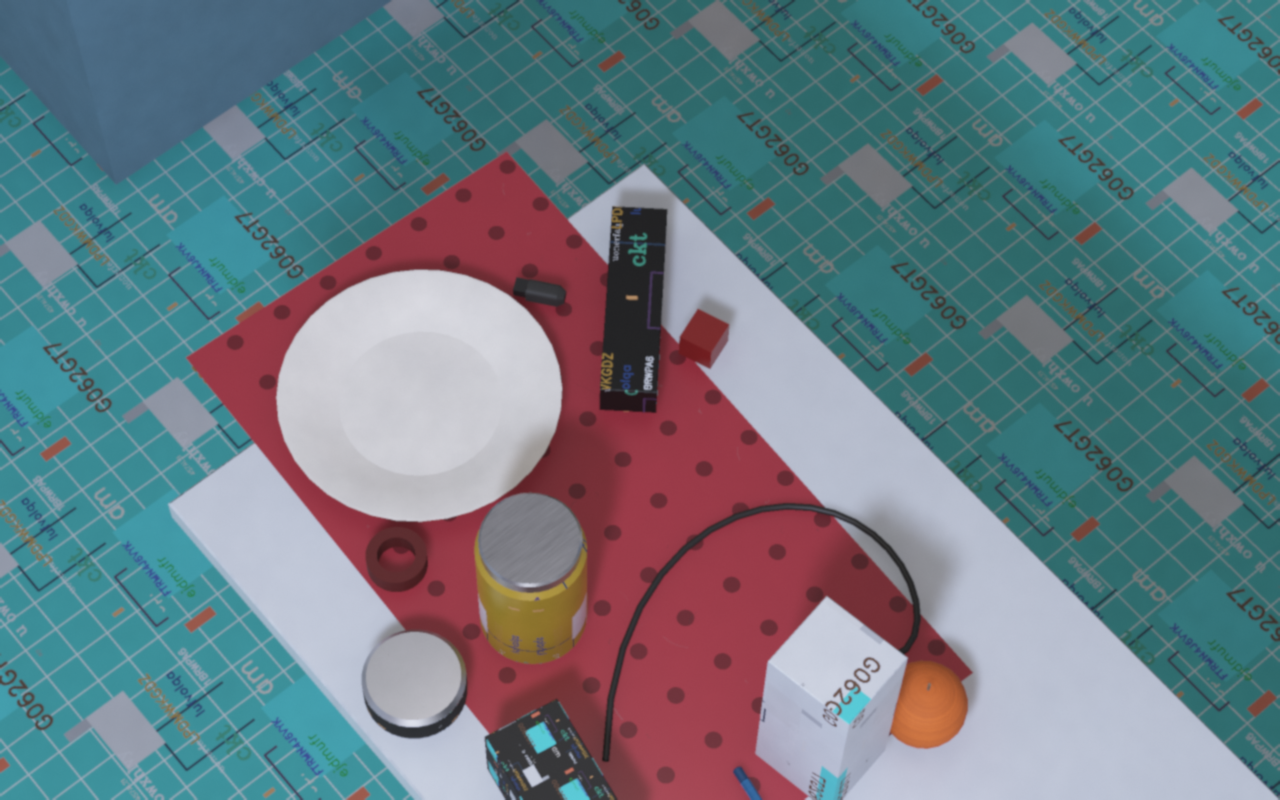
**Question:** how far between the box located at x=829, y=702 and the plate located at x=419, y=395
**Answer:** 0.52 meters

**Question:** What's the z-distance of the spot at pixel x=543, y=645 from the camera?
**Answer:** 2.38 meters

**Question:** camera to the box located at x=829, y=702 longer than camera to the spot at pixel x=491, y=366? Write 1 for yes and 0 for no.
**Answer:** 0

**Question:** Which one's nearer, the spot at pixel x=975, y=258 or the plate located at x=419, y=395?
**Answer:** the plate located at x=419, y=395

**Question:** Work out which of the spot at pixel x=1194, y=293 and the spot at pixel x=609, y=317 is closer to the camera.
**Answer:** the spot at pixel x=609, y=317

